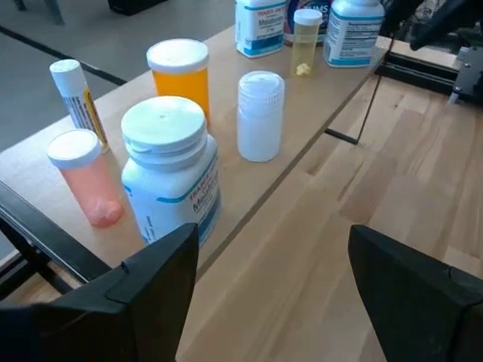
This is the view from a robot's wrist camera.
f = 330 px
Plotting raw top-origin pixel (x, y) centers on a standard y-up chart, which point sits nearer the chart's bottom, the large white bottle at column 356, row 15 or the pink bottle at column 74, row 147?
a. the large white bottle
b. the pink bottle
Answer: a
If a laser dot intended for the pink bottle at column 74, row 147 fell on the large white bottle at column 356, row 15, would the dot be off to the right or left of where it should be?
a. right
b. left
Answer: a
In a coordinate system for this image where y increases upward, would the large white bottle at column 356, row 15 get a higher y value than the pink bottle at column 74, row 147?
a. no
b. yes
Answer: b
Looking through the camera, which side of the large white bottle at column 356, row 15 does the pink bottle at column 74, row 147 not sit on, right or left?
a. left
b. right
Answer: b
